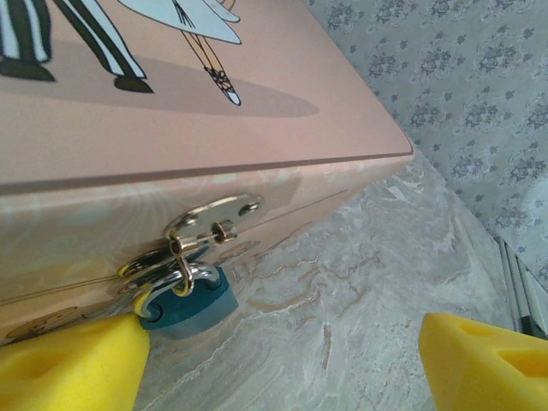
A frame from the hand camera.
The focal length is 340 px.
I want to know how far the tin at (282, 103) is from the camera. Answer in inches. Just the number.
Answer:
3.3
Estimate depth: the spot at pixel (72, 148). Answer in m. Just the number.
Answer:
0.040
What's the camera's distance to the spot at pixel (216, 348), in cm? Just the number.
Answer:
13.2
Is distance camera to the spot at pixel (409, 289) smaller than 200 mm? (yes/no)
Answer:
No
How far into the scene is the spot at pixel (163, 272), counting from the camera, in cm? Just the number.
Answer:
7.6
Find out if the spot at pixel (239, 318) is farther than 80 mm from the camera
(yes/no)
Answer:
Yes
